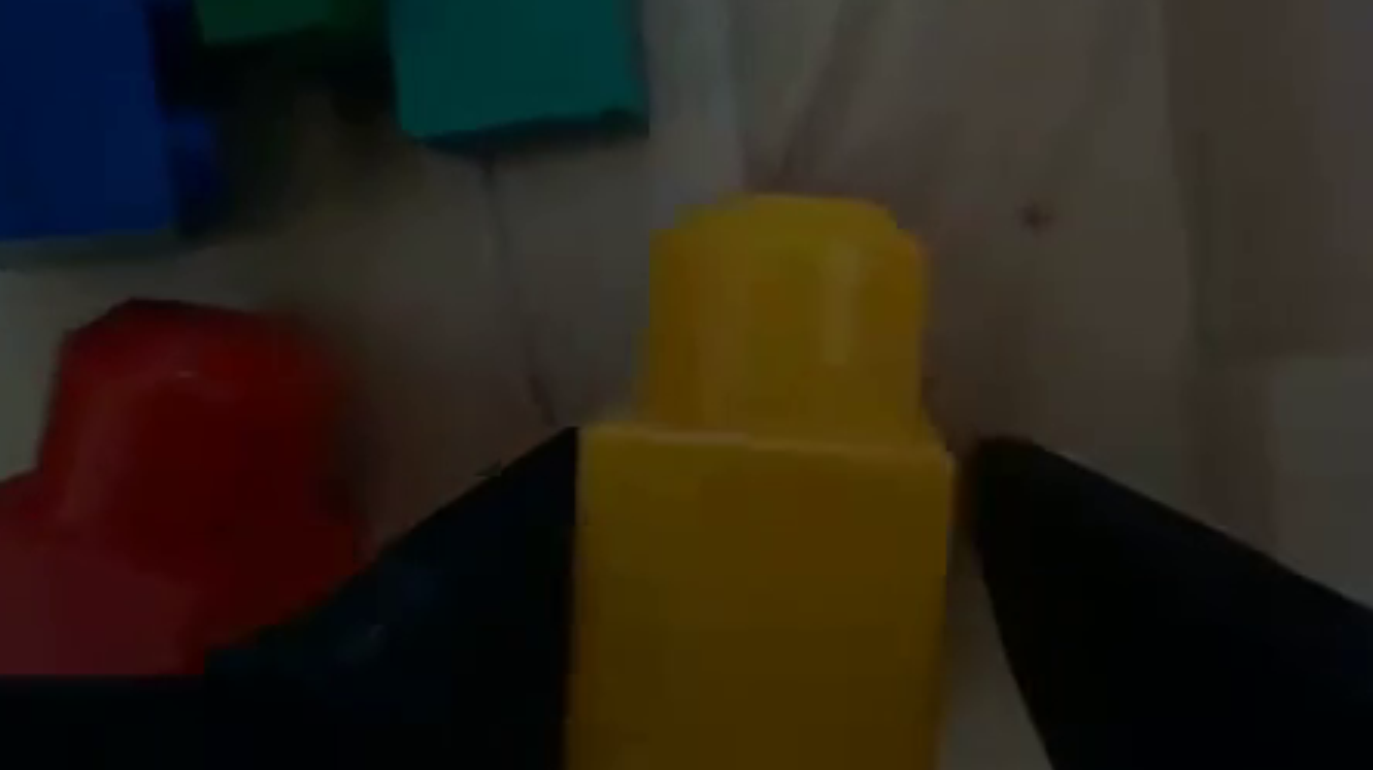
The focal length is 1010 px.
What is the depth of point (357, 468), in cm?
11.6
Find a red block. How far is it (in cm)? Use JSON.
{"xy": [97, 567], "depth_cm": 8.7}
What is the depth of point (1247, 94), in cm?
10.0
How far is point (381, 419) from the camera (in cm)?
11.5
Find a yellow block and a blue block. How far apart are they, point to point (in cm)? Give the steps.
Yellow block: at (765, 517), depth ≈ 8.0 cm
Blue block: at (63, 131), depth ≈ 8.8 cm
Offset in the image plane ≈ 6.9 cm
Depth offset = 8.8 − 8.0 = 0.8 cm
Straight-line distance = √(offset in the image plane² + depth offset²) = √(6.9² + 0.8²) = 6.9 cm
